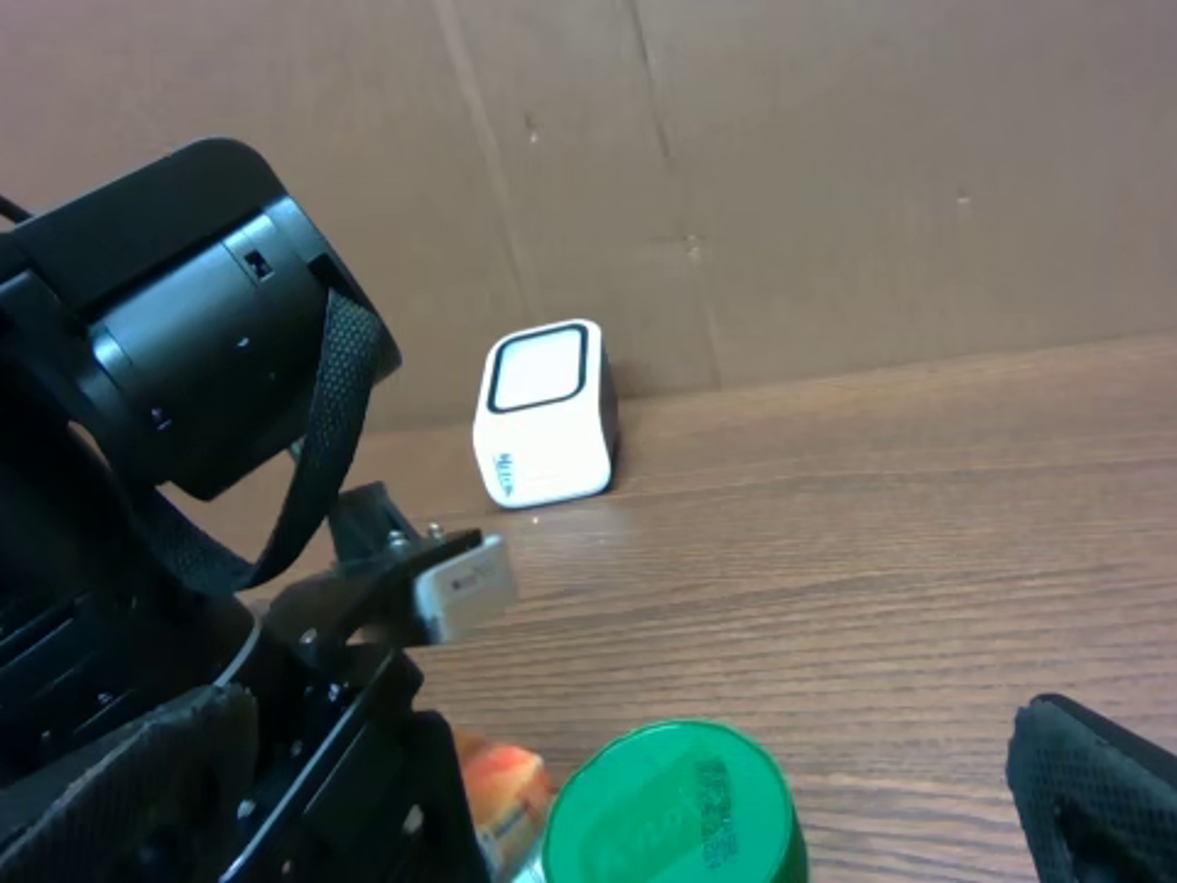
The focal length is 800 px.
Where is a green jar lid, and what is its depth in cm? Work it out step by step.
Pixel: (673, 810)
Opposite edges: (557, 802), (790, 802)
Apparent size = 790 - 557 = 233 px
Physical size ≈ 6.2 cm
Distance from the camera = focal length * physical size / apparent size = 800 * 6.2 / 233 = 21.3 cm
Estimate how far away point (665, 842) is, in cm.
19.6
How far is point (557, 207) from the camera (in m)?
0.619
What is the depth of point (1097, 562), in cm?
35.9
